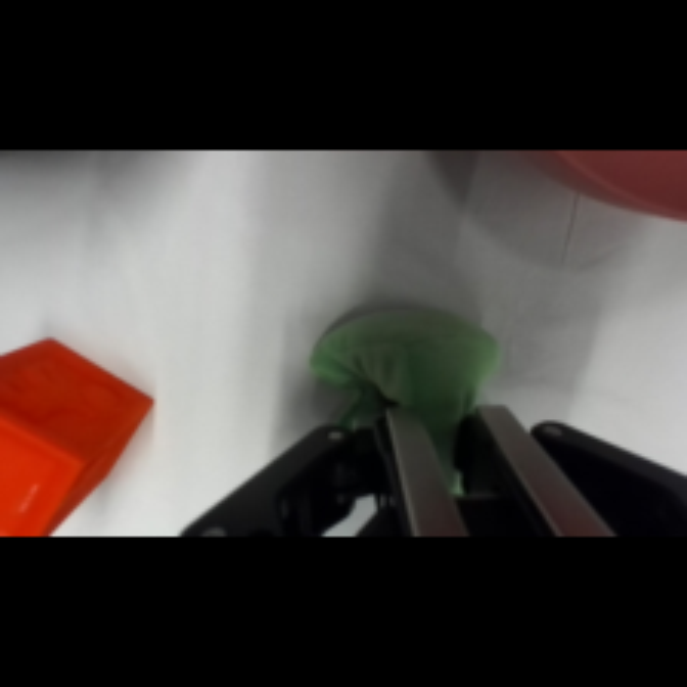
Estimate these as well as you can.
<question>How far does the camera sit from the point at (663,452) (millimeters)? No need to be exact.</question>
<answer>181 mm</answer>
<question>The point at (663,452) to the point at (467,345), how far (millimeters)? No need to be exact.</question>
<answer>132 mm</answer>
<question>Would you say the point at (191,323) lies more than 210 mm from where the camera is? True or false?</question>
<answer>False</answer>
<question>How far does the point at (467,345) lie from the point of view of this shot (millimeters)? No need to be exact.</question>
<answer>133 mm</answer>
